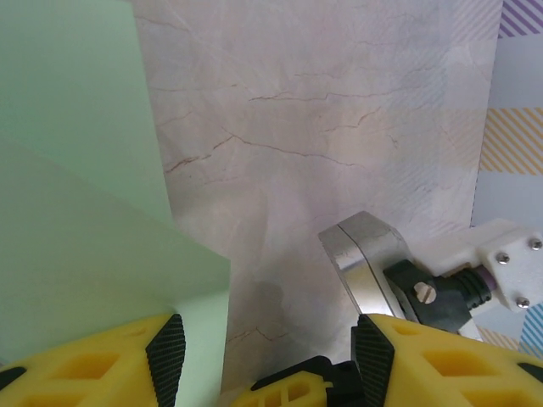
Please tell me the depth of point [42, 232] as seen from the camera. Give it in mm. 75mm
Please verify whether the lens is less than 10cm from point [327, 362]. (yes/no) no
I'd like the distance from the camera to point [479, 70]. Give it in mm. 348mm
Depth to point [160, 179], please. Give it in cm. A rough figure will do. 10cm
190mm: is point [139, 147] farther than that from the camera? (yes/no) no
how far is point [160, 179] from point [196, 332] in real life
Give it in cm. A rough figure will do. 5cm
